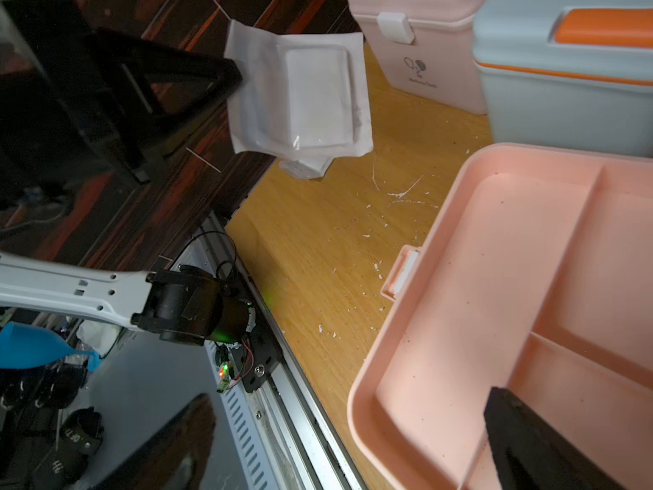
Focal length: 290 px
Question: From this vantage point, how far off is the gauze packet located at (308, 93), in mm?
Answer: Around 219 mm

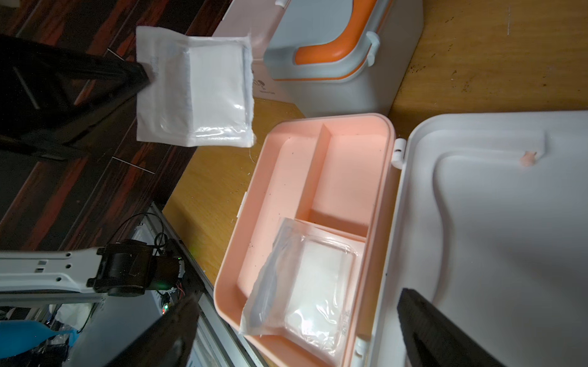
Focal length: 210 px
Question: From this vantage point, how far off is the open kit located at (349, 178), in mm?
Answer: Around 220 mm

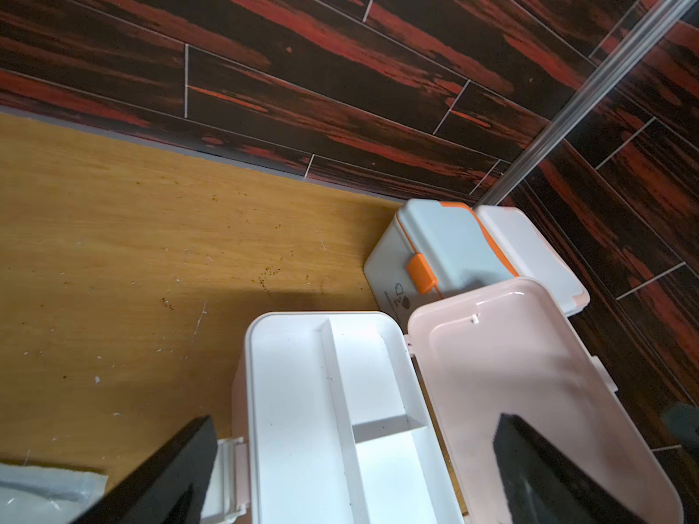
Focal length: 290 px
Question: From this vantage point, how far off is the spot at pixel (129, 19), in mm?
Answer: Around 369 mm

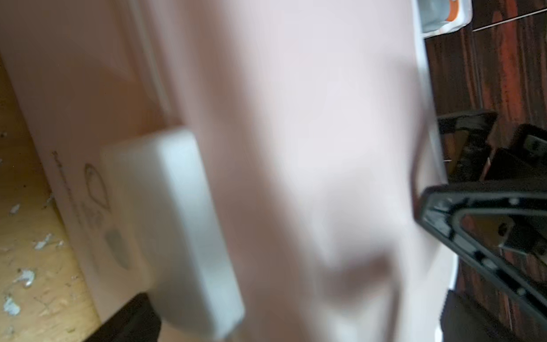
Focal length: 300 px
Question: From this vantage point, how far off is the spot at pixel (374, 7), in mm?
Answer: Around 91 mm

